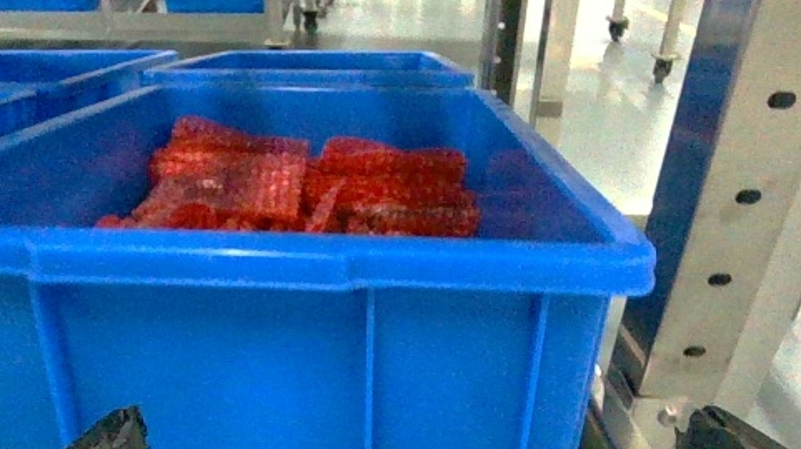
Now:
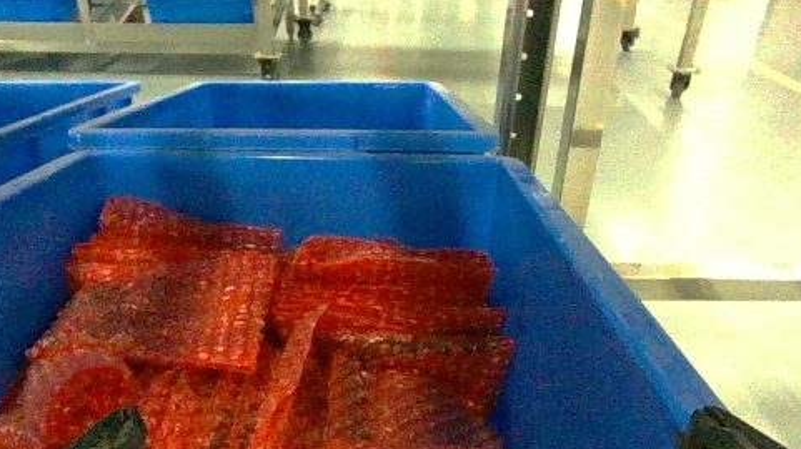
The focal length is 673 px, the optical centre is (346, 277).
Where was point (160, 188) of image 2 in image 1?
[216, 113]
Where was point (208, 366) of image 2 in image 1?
[264, 215]
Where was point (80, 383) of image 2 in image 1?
[183, 212]
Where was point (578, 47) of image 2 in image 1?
[546, 16]
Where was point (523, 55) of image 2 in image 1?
[501, 22]
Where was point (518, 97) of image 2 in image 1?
[497, 58]
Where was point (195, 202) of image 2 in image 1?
[241, 123]
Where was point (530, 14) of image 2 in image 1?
out of view
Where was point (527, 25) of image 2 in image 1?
out of view
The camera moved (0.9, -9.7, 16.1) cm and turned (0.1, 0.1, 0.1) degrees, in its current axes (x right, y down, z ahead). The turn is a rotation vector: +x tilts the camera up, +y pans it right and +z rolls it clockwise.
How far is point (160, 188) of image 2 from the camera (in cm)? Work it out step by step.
In image 1: (216, 113)
Lens distortion: small
Without the rotation = (216, 113) rotated by (-0.1, -0.1, -0.1) degrees = (215, 114)
Parallax in y = 114 - 188 = -74 px
Pixels from centre = 114 - 277 = -163 px
Depth = (focal length * move down - pixels from centre * move ahead) / parallax = (673 * (-9.7) - (-163) * 16.1) / (-74) = (-6528.1 - (-2624.3)) / (-74) = -3903.8 / (-74) = 52.8 cm
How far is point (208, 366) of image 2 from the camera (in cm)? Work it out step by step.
In image 1: (264, 215)
Lens distortion: small
Without the rotation = (264, 215) rotated by (-0.1, -0.1, -0.1) degrees = (263, 216)
Parallax in y = 216 - 366 = -150 px
Pixels from centre = 216 - 277 = -61 px
Depth = (focal length * move down - pixels from centre * move ahead) / parallax = (673 * (-9.7) - (-61) * 16.1) / (-150) = (-6528.1 - (-982.1)) / (-150) = -5546 / (-150) = 37.0 cm
